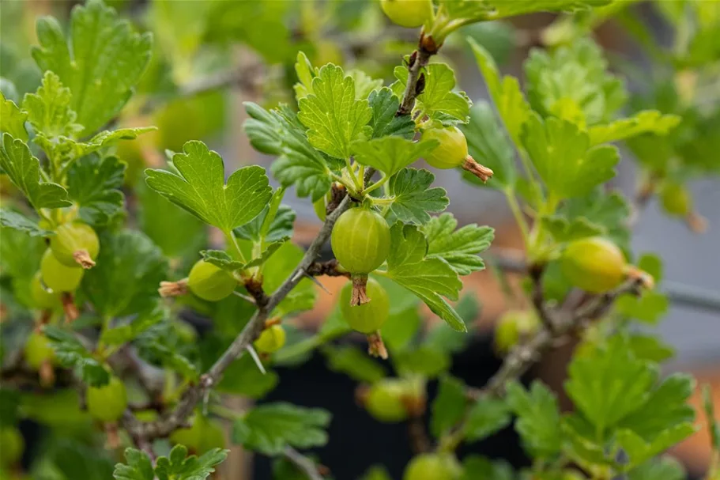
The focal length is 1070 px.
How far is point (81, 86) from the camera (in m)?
0.29
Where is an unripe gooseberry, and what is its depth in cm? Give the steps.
Position in the image: (453, 152)
Edges: (424, 131), (488, 178)
Size in pixels = √((488 − 424)² + (178 − 131)²) = 79 px
Real size ≈ 1.8 cm
Distance from the camera = focal length × real size / size in pixels = 1070 × 1.8 / 79 = 24.4 cm
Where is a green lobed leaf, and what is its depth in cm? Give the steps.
Position in the image: (212, 188)
Edges: (145, 171), (265, 204)
Size in pixels = √((265 − 145)² + (204 − 171)²) = 124 px
Real size ≈ 2.9 cm
Distance from the camera = focal length × real size / size in pixels = 1070 × 2.9 / 124 = 25.0 cm
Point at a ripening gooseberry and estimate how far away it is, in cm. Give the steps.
Position in the image: (360, 247)
Edges: (358, 304), (362, 207)
Size in pixels = √((362 − 358)² + (304 − 207)²) = 97 px
Real size ≈ 2.1 cm
Distance from the camera = focal length × real size / size in pixels = 1070 × 2.1 / 97 = 23.2 cm
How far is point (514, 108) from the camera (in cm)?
31.0
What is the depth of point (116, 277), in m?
0.30
